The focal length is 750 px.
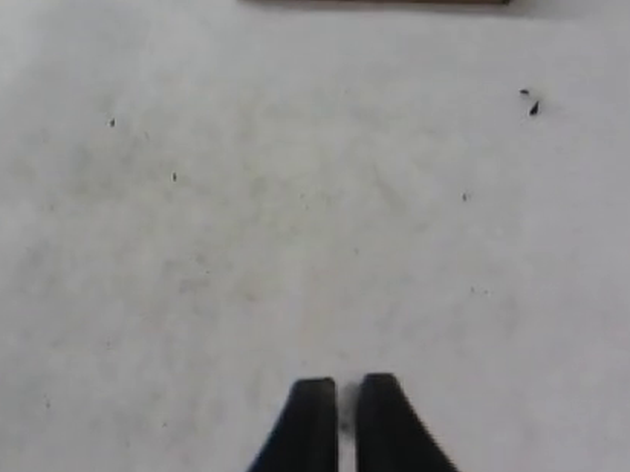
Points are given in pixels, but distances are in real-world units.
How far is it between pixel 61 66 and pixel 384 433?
1.192ft

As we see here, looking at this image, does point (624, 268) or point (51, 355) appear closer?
point (624, 268)

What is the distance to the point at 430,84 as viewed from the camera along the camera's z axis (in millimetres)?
321

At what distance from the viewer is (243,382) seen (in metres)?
0.285

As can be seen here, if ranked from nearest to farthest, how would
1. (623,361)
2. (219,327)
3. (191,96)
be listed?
(623,361) → (219,327) → (191,96)

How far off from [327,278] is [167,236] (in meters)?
0.080

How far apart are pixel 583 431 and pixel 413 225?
0.319 ft

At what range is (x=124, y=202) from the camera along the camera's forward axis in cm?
34.8

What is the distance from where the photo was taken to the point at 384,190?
0.998 ft

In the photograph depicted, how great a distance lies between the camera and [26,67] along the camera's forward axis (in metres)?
0.421

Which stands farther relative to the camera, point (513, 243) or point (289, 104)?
point (289, 104)

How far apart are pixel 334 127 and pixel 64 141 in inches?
5.66

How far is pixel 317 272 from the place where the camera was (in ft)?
0.973

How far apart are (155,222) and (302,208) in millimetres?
70

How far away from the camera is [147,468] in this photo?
0.922 feet

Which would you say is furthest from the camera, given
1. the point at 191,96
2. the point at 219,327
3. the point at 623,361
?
the point at 191,96

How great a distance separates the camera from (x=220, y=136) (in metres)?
0.348

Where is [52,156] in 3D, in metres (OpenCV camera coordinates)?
(-0.130, -0.040, 0.379)

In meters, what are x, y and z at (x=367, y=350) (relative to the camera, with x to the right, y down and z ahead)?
(0.019, 0.042, 0.274)

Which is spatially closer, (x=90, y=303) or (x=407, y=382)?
(x=407, y=382)

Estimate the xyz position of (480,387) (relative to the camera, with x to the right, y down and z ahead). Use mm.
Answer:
(56, 51, 254)

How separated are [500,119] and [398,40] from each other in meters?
0.068

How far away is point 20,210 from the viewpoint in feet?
1.208
